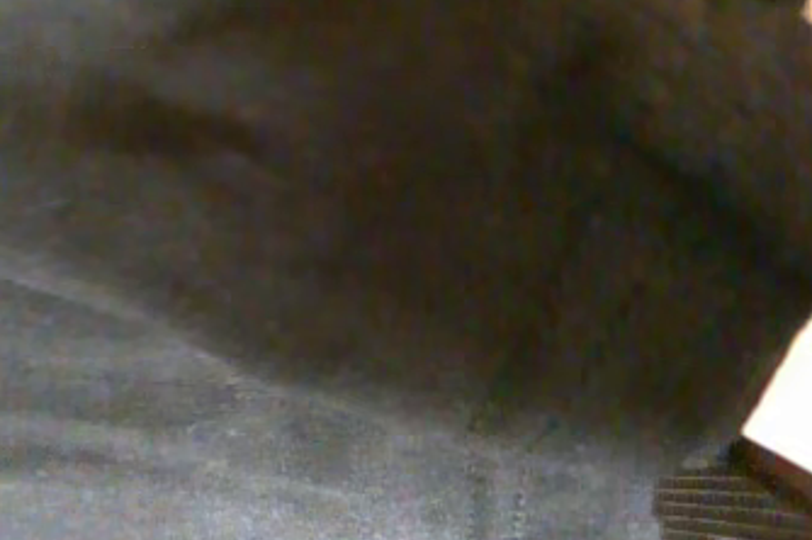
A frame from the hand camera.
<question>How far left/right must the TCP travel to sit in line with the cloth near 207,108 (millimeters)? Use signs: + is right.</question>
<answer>-10</answer>
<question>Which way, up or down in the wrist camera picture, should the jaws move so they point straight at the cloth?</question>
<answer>up</answer>
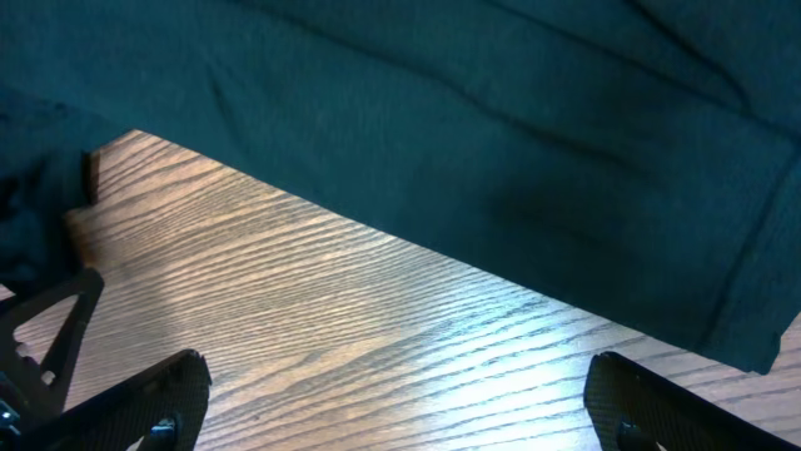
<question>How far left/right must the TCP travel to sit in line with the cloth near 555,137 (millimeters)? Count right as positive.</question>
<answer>66</answer>
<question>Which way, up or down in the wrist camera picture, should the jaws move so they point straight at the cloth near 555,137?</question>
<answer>up</answer>
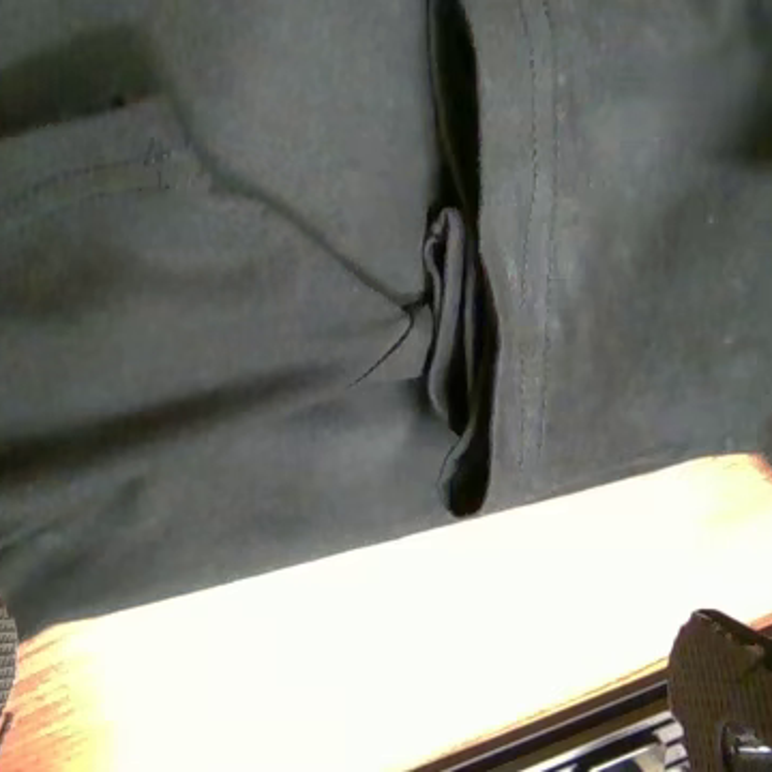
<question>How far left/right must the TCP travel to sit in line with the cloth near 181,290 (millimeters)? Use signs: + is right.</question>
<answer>-39</answer>
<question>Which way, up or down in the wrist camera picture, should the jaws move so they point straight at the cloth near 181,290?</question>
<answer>up</answer>
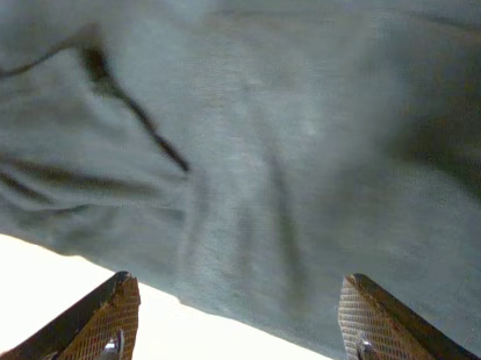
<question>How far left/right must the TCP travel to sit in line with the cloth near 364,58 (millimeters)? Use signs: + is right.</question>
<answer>50</answer>
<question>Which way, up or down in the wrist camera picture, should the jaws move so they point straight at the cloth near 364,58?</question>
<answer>up</answer>
